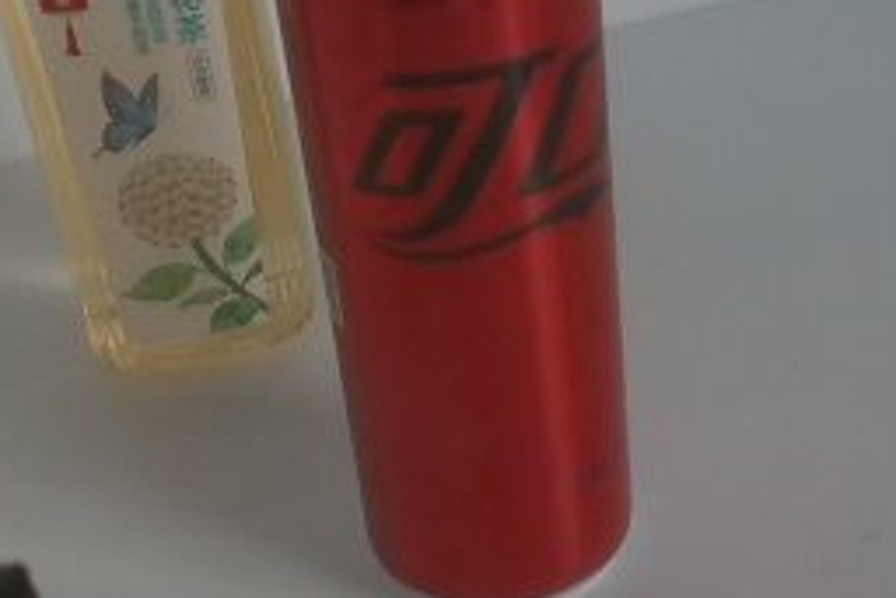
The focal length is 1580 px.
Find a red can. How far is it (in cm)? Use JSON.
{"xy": [456, 222], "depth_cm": 26.8}
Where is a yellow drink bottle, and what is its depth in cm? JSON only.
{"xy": [124, 82], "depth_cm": 36.4}
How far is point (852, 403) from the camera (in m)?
0.373
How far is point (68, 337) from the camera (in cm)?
43.2
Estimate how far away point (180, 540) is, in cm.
35.2
